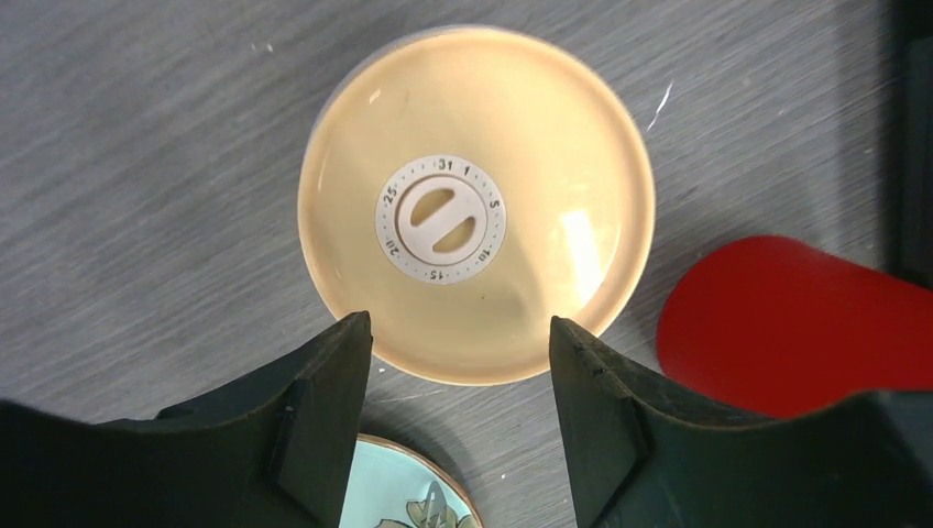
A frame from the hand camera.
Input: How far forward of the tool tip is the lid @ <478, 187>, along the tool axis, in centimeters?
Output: Ignoring sideways offset, the lid @ <478, 187> is ahead of the fingertips along the gripper's pointing direction by 3.6 centimeters.
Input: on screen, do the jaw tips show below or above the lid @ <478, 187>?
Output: In the picture, the jaw tips are below the lid @ <478, 187>.
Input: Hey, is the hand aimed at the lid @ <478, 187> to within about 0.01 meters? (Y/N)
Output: N
